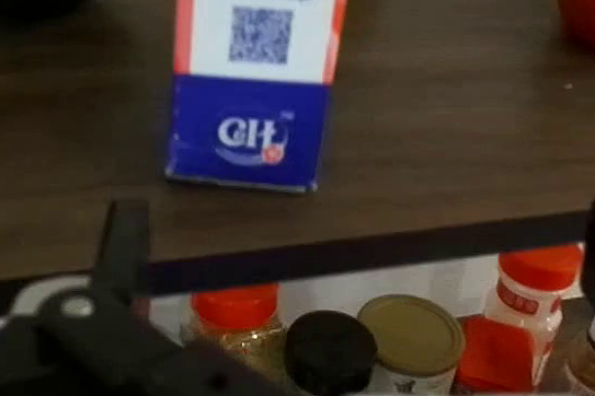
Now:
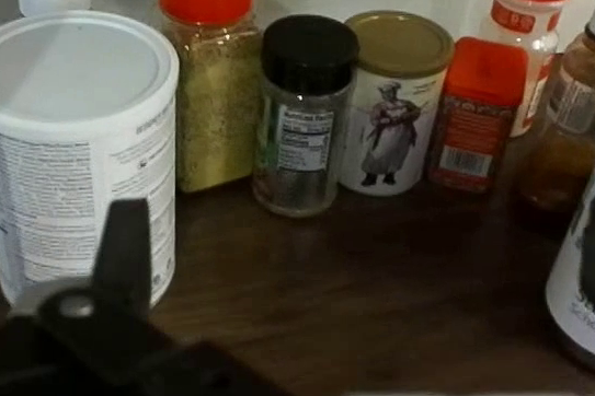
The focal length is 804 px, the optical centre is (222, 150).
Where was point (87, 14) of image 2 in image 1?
hidden
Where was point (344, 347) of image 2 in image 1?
out of view
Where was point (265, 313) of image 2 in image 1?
out of view
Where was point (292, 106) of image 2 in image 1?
out of view
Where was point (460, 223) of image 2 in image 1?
out of view
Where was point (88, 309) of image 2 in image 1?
on the gripper
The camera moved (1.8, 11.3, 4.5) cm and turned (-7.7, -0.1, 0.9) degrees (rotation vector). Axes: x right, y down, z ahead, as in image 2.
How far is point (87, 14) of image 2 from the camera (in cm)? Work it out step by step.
In image 1: hidden, so can't triangulate
Depth by eye: about 41.5 cm
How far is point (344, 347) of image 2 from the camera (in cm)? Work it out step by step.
In image 1: out of view, so can't triangulate
Depth by eye: about 43.5 cm
